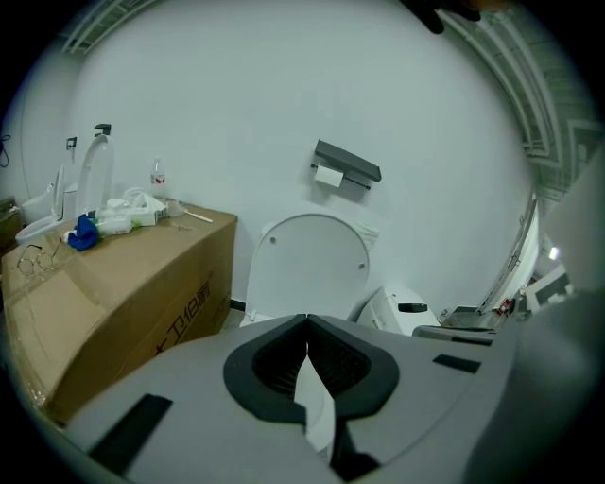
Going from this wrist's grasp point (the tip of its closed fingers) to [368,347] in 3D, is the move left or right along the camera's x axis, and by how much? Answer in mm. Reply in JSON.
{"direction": "right", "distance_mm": 25}

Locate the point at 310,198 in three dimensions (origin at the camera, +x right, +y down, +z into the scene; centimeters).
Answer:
(3.3, -19.7, 62.1)

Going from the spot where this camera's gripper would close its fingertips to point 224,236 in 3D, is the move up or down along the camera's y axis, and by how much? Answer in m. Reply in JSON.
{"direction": "up", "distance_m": 0.080}

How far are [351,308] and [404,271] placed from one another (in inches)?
22.91

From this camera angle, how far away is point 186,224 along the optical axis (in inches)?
17.57

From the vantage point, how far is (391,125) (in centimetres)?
47.1

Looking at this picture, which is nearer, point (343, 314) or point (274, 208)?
point (343, 314)

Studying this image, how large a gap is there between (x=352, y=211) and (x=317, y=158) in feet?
0.935

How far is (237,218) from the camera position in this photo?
0.654m

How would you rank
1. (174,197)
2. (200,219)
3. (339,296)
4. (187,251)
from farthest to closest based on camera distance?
(174,197)
(200,219)
(339,296)
(187,251)

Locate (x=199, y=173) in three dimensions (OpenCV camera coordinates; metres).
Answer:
(-0.491, -0.332, 0.555)

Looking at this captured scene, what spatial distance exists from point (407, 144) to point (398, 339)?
809 mm

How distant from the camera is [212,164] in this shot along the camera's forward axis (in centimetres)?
54.4

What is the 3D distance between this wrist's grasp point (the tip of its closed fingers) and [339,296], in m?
0.368

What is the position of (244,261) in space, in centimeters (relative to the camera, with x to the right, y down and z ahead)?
(-32.2, 10.1, 74.8)

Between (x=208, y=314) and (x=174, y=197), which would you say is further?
(x=174, y=197)

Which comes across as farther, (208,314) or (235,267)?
(235,267)

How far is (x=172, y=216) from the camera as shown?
456 mm

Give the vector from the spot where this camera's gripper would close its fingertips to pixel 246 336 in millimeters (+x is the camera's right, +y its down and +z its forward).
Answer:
(-41, 1, -38)

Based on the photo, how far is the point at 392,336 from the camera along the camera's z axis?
0.223 feet

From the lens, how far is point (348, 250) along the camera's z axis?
396 millimetres

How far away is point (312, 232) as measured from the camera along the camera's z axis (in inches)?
14.97

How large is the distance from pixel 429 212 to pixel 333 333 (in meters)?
0.916

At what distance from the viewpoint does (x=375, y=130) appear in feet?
1.601

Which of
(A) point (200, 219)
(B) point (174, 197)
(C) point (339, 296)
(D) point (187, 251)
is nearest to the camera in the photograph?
(D) point (187, 251)

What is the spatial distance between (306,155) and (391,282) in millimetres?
869

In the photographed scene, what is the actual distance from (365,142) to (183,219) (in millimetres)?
818
